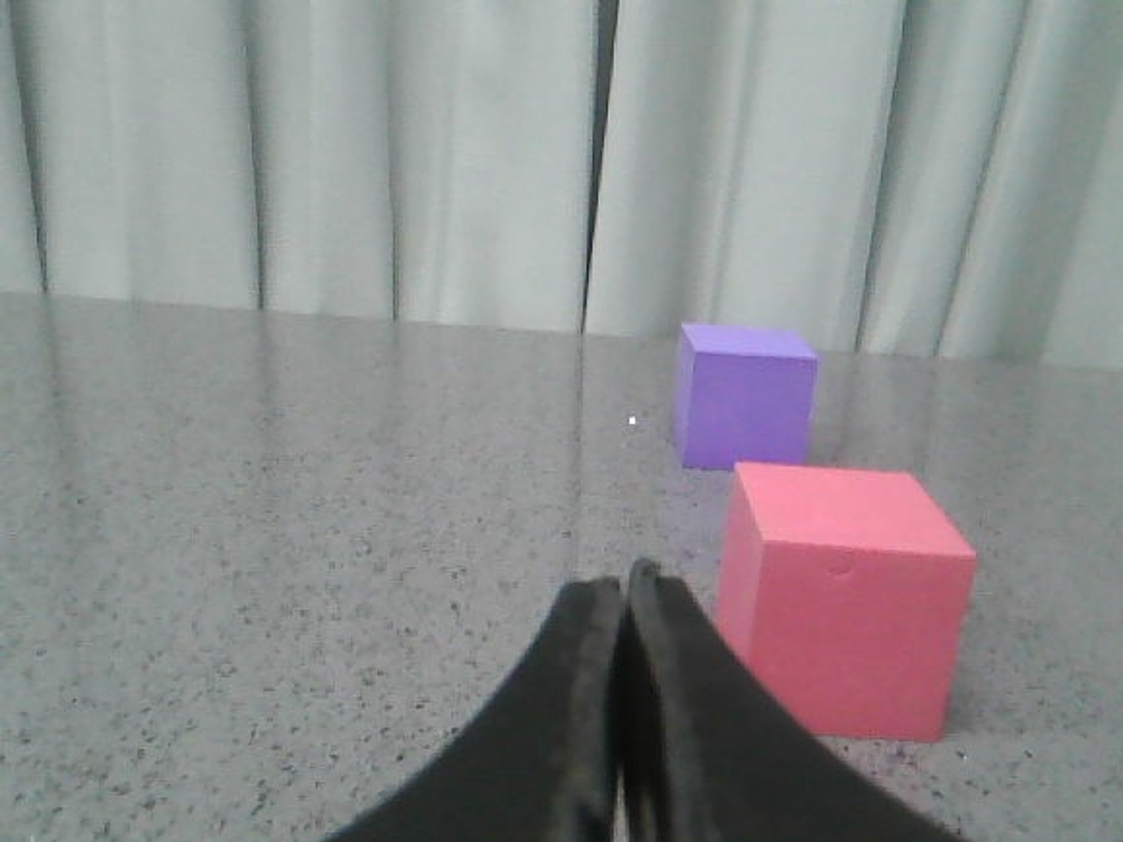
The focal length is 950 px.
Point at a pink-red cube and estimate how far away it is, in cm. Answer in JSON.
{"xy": [845, 575], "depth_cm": 26.7}
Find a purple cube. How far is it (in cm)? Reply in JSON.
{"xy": [746, 378], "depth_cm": 46.4}
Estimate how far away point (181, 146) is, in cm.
64.8
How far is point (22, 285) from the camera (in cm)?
68.1
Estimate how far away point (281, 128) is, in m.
0.658
